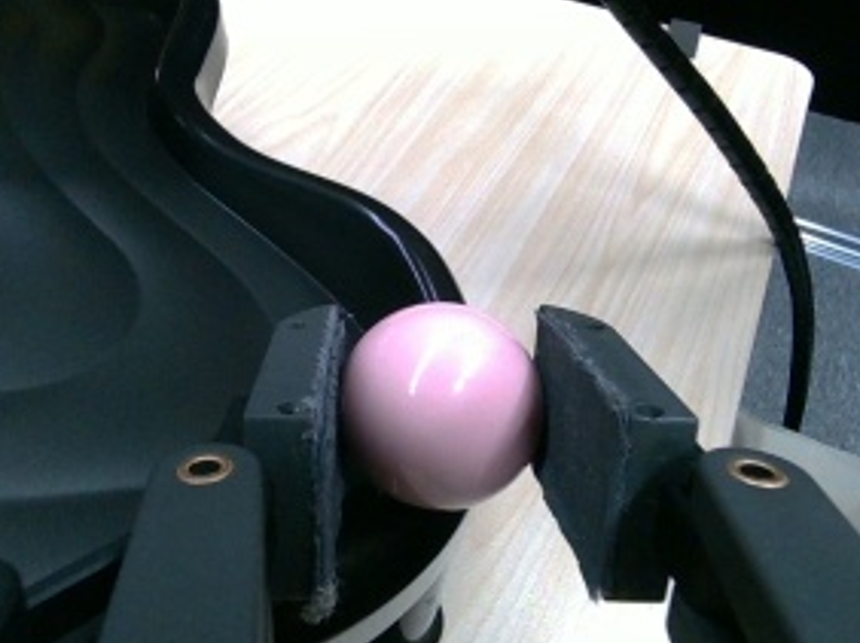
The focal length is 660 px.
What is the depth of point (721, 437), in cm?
25.2
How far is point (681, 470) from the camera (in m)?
0.074
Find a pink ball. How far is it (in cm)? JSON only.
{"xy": [443, 403], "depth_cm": 9.2}
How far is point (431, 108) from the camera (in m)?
0.384
